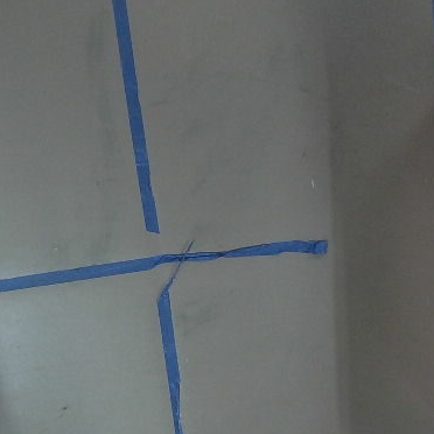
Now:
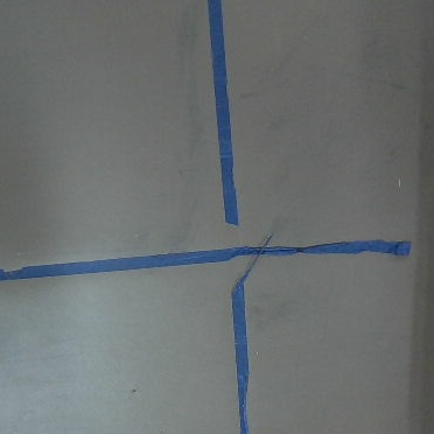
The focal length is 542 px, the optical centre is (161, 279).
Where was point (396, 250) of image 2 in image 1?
[314, 249]
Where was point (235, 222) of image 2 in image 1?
[155, 230]
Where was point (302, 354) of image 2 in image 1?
[231, 357]
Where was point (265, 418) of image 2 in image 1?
[199, 424]
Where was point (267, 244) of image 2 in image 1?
[189, 250]
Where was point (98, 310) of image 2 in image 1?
[22, 329]
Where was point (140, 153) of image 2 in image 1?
[54, 165]
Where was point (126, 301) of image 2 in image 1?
[50, 317]
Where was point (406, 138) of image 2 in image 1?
[316, 139]
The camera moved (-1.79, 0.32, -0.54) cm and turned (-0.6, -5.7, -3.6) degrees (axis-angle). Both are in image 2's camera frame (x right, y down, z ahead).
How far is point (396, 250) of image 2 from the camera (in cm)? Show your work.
In image 1: (314, 249)
Lens distortion: small
Corrected for the turn = (314, 249) rotated by (0.6, 5.7, 3.6) degrees = (376, 254)
Parallax in x = 376 - 396 = -20 px
Pixels from centre = 376 - 161 = 215 px
Depth = (focal length · move right - pixels from centre · move ahead) / parallax = (542 · (-1.79) - 215 · (-0.54)) / (-20) = (-970.18 - (-116.1)) / (-20) = -854.08 / (-20) = 42.7 cm
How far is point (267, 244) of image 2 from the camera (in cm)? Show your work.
In image 1: (189, 250)
Lens distortion: small
Corrected for the turn = (189, 250) rotated by (0.6, 5.7, 3.6) degrees = (245, 248)
Parallax in x = 245 - 267 = -22 px
Pixels from centre = 245 - 161 = 84 px
Depth = (focal length · move right - pixels from centre · move ahead) / parallax = (542 · (-1.79) - 84 · (-0.54)) / (-22) = (-970.18 - (-45.36)) / (-22) = -924.82 / (-22) = 42.0 cm
